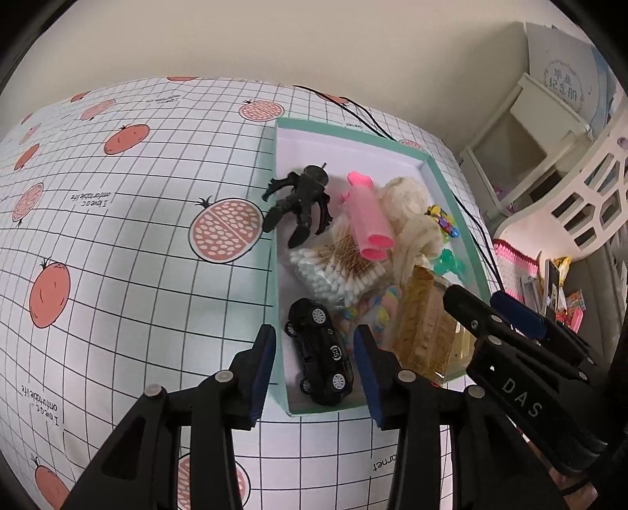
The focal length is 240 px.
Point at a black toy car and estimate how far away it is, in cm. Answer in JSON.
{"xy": [324, 358], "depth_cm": 14.3}
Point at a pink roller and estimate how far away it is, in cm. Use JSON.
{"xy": [373, 238], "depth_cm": 15.4}
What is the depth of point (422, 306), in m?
0.167
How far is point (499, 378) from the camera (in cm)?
6.6
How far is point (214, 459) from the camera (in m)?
0.043
